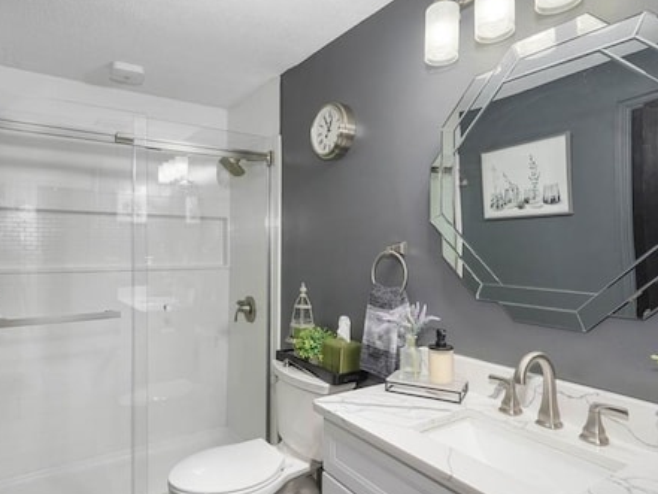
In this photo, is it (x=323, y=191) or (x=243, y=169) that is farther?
(x=243, y=169)

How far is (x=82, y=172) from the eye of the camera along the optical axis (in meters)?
2.49

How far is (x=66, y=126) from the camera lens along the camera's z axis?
2246mm

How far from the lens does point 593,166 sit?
1.26 meters

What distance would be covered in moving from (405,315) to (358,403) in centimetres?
44

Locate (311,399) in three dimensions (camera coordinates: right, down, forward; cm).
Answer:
(-8, 62, 176)

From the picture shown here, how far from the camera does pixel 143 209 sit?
255 cm

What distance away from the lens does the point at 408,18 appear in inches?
69.7

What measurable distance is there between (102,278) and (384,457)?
208cm

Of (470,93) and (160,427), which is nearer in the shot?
(470,93)

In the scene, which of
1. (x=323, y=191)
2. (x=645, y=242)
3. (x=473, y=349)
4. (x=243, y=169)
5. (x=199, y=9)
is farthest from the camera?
(x=243, y=169)

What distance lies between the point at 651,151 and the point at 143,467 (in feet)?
8.07

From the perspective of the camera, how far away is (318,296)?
2225 mm

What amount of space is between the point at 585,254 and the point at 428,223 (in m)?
0.53

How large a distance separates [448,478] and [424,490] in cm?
11

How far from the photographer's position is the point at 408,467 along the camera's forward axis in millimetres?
1032

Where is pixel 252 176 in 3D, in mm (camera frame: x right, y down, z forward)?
(-472, -423, 2707)

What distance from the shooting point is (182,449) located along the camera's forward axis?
8.59 feet

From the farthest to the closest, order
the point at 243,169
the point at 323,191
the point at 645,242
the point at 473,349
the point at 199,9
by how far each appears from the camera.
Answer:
the point at 243,169, the point at 323,191, the point at 199,9, the point at 473,349, the point at 645,242

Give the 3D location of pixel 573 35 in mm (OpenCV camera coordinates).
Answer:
(669, -579, 1306)

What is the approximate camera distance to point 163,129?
2487 millimetres

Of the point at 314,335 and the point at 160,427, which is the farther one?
the point at 160,427

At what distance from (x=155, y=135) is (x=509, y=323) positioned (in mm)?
2037
